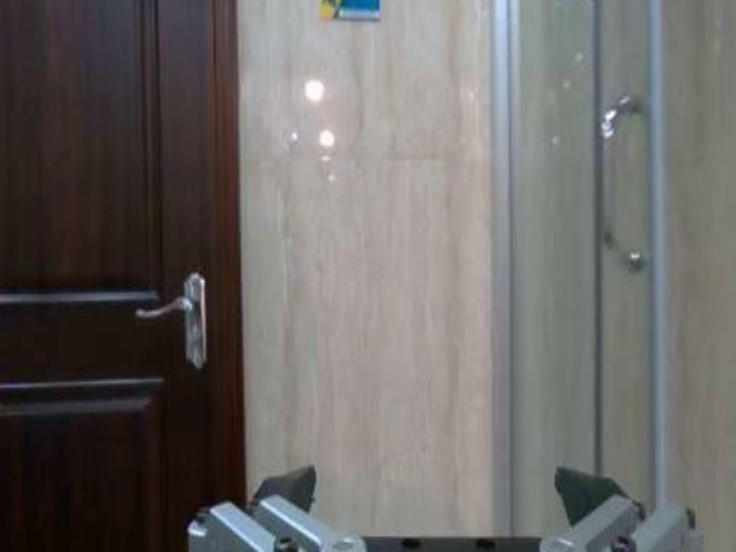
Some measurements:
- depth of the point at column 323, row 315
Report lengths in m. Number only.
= 1.028
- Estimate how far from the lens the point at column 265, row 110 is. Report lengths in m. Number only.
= 1.040
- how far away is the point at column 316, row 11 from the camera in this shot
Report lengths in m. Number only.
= 1.053
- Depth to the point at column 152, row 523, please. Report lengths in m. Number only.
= 1.098
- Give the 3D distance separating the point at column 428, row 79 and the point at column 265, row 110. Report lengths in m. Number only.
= 0.332
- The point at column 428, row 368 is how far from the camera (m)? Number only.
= 1.032
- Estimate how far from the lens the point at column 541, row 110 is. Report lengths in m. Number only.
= 1.018
